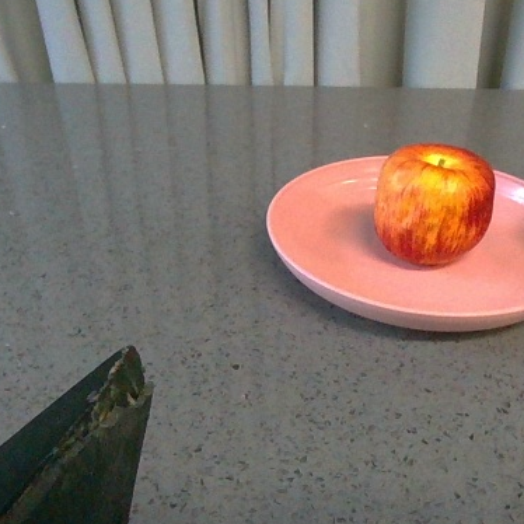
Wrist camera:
Q: Which way should the gripper drift, left or right, to steer clear of the apple?
A: Left
Q: To centre the apple by extending the frame, which side should I extend, left or right?
A: Right
